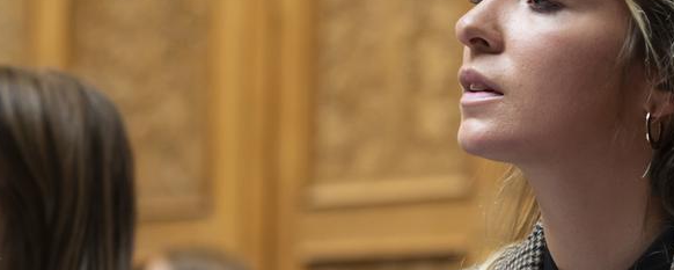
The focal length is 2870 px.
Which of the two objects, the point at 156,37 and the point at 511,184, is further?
the point at 156,37

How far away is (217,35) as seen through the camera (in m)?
7.93

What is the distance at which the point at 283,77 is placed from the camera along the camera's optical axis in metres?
7.64

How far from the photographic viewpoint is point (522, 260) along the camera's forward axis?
3.49 m

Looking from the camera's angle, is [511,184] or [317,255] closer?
[511,184]

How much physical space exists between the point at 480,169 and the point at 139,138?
1941mm

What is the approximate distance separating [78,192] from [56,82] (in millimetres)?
244

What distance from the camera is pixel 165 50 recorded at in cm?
821

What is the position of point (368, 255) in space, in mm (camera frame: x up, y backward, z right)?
(-303, -7235, 80)

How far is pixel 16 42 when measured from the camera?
8916mm

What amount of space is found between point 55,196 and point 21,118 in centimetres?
15

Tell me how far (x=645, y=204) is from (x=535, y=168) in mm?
152

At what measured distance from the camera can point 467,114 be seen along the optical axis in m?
3.27

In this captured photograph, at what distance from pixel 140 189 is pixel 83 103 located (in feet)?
10.7

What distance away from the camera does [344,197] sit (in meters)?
7.35

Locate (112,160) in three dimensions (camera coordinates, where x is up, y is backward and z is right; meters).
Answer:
(-0.04, -4.98, -0.39)

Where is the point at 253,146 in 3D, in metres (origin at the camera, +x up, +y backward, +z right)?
(-0.03, -7.71, -0.23)

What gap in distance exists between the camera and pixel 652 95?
10.7ft

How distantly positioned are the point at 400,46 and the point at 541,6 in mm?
3965

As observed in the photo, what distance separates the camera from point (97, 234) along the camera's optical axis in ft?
16.1

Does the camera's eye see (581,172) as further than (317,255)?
No
